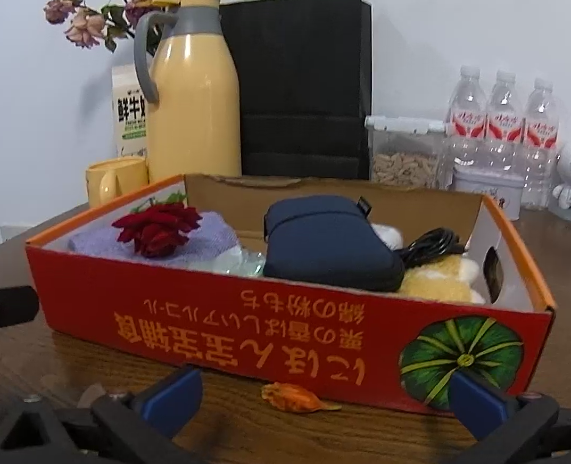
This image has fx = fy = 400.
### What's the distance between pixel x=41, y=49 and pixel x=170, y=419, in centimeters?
115.2 centimeters.

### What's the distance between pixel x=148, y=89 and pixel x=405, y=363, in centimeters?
46.1 centimeters.

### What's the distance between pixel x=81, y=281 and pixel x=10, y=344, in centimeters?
10.8 centimeters.

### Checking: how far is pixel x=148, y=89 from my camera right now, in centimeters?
47.7 centimeters.

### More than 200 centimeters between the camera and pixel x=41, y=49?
No.

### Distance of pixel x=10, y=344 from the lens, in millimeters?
248 millimeters.

